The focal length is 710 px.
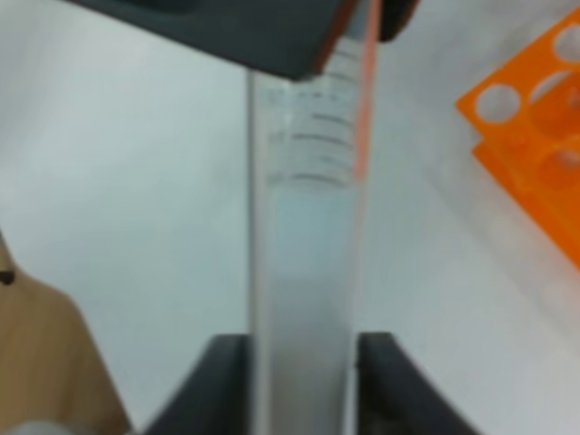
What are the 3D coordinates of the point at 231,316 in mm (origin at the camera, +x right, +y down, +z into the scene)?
(-30, 50, 360)

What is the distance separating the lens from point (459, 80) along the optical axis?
35.5 cm

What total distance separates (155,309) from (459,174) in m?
0.17

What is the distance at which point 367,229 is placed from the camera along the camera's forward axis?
349mm

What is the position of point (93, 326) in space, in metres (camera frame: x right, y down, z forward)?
(-0.108, 0.060, 0.389)

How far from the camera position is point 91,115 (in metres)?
0.43

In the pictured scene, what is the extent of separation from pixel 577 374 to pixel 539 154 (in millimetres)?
175

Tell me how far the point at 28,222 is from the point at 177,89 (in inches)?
4.74

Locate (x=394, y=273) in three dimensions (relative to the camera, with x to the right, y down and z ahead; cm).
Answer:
(5.0, 2.6, 33.8)

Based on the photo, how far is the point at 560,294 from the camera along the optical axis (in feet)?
1.02

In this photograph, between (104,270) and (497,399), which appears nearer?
(497,399)

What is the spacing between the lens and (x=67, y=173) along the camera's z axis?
425mm

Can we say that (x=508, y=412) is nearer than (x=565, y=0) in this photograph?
Yes

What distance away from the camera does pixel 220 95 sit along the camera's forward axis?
0.40 m

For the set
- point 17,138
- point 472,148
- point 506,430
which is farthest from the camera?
point 17,138

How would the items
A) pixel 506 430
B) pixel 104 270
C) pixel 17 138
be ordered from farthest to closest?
1. pixel 17 138
2. pixel 104 270
3. pixel 506 430

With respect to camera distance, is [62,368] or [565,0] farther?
[62,368]

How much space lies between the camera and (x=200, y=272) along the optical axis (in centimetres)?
37.3

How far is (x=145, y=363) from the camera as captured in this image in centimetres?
36.9

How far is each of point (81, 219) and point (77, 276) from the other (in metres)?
0.03

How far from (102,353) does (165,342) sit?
3.9 cm

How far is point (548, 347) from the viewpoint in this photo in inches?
12.03

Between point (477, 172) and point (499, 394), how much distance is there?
4.00 inches
